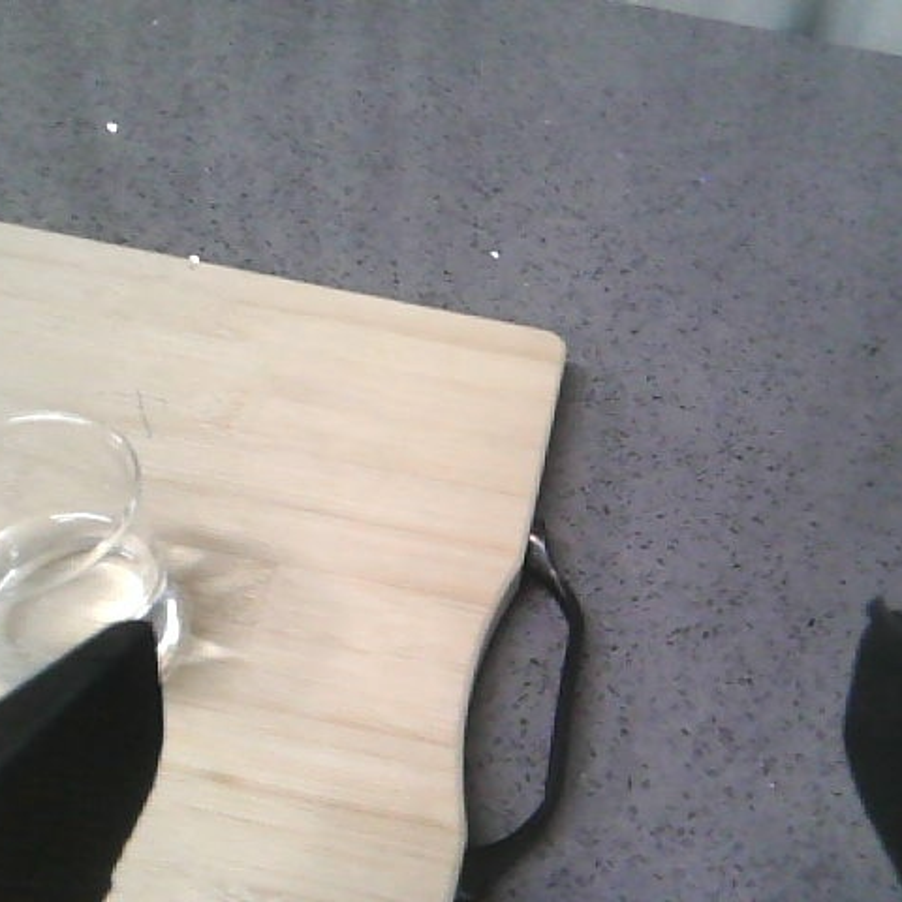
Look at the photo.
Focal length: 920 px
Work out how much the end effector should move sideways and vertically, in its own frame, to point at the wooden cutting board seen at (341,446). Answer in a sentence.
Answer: The in-plane displacement from the gripper axis to the wooden cutting board seen at (341,446) amounts to 0.054 m to the left and 0.034 m down.
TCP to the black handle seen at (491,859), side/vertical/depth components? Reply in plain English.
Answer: 0.007 m to the left, 0.097 m down and 0.068 m forward, gripper frame.
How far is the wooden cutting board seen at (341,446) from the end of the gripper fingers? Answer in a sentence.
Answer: I estimate 0.180 m.
